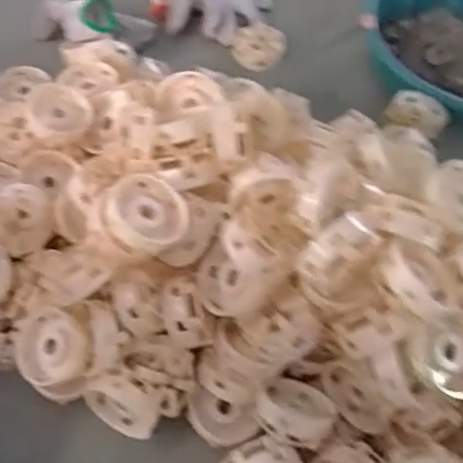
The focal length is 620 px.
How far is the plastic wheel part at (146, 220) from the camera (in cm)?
53.1
